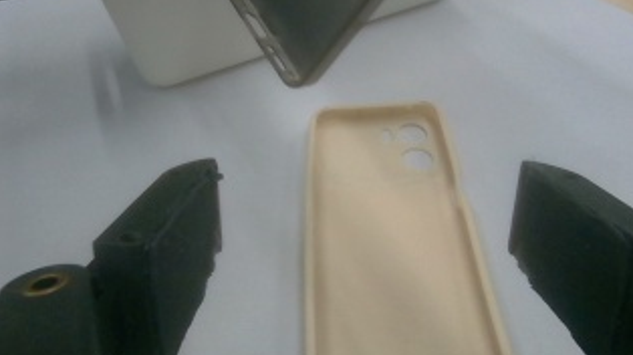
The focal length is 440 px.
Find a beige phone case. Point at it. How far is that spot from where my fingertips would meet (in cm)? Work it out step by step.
Where the fingertips would meet: at (360, 182), depth ≈ 11.2 cm
Beige phone case: at (406, 333), depth ≈ 18.8 cm
Forward = object depth − fingertip depth = 18.8 − 11.2 = 7.6 cm
Right of the fingertips ≈ 2.6 cm
Down from the fingertips ≈ 6.9 cm
Straight-line distance = √(forward² + right² + down²) = √(7.6² + 2.6² + 6.9²) = 10.6 cm
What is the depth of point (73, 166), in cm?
26.9
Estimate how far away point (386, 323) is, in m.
0.192
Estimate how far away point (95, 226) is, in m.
0.238
